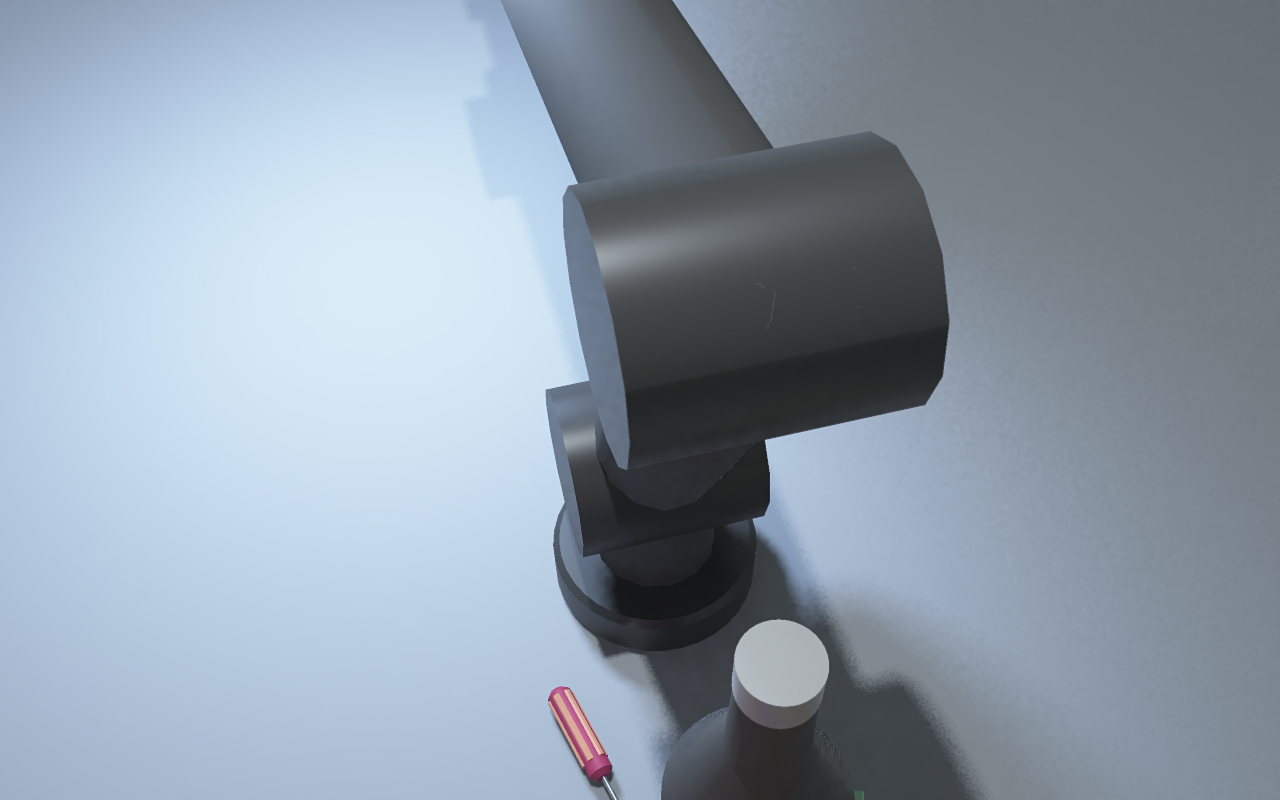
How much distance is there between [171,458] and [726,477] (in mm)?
407

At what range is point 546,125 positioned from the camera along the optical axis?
1.019 meters

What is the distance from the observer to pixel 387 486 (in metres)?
0.786

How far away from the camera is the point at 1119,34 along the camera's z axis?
1091 mm

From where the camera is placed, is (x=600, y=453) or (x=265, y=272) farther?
(x=265, y=272)

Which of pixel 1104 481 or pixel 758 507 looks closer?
pixel 758 507

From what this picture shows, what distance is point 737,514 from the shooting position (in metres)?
0.637

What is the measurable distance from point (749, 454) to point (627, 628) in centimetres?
14.2

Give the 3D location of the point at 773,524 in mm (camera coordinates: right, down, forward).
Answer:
(86, 80, 764)

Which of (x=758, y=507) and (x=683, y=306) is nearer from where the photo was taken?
(x=683, y=306)

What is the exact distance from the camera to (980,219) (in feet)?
3.082

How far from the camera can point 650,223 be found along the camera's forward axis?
1.155 feet

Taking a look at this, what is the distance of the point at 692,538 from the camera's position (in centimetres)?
66.8

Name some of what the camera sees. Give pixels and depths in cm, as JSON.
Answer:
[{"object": "screwdriver", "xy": [581, 736], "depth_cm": 66.1}]

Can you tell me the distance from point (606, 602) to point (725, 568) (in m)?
0.074

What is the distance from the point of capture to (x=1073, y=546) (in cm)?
75.1

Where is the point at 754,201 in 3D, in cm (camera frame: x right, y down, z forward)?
(3.4, -6.0, 35.8)

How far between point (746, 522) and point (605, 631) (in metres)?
0.108
